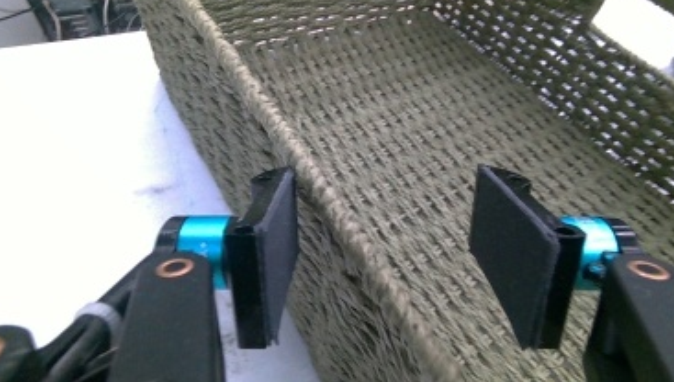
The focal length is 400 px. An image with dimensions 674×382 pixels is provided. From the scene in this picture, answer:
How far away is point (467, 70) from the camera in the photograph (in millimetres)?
332

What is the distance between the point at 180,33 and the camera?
0.615ft

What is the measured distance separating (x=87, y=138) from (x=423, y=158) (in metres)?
0.217

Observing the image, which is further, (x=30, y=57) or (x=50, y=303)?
(x=30, y=57)

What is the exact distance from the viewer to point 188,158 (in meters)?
0.254

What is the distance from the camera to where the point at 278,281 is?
0.276 ft

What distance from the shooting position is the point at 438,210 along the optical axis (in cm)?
24.2

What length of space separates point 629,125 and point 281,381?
27.7cm

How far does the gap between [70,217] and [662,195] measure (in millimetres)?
367

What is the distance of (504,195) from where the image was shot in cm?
9.1

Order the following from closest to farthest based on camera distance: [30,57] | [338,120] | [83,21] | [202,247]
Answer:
1. [202,247]
2. [338,120]
3. [30,57]
4. [83,21]

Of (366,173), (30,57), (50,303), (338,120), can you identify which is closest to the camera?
(50,303)

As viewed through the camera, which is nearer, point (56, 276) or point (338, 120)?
point (56, 276)

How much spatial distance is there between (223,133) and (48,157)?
0.448 feet

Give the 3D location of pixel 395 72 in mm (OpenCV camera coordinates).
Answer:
(48, -96, 321)

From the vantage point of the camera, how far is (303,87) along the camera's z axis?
11.79 inches

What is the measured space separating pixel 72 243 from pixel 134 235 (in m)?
0.030

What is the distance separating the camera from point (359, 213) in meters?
0.235

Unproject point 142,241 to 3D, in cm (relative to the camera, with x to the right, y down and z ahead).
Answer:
(-10.4, 2.7, 21.6)

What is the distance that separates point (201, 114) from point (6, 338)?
167mm

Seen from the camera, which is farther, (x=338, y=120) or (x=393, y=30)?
(x=393, y=30)

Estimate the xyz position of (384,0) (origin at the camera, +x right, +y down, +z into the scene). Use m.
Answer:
(0.042, -0.166, 0.347)

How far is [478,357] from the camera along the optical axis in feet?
0.621
